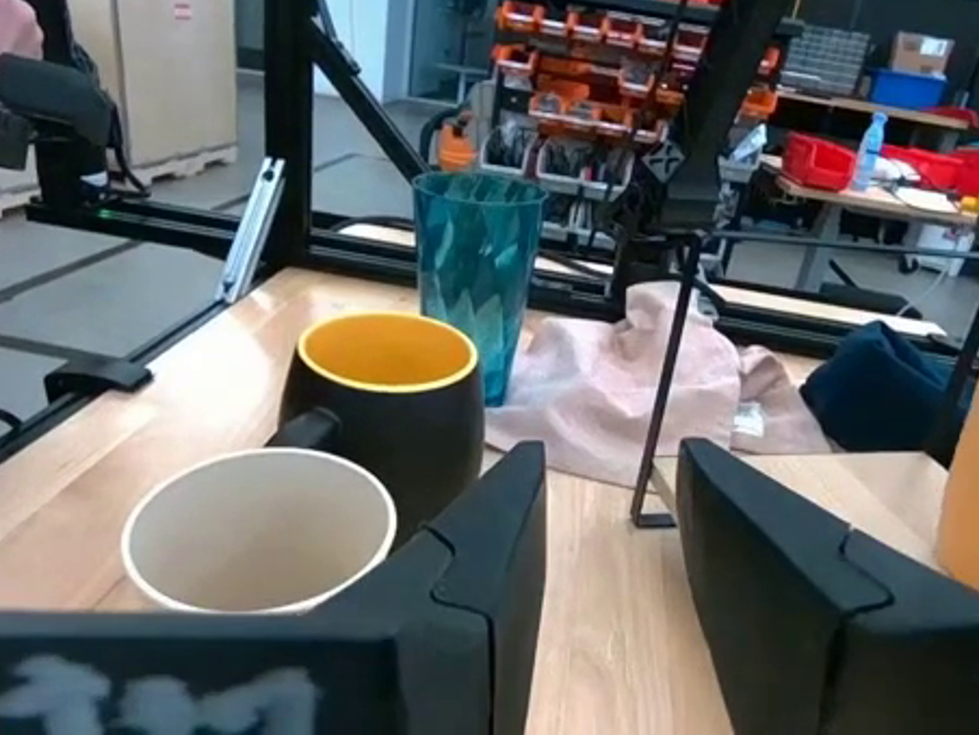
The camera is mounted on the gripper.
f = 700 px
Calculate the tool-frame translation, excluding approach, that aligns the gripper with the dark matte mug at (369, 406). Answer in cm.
Move 8.6 centimetres left and 7.4 centimetres down.
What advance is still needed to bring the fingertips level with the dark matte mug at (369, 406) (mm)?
180 millimetres in the pointing direction.
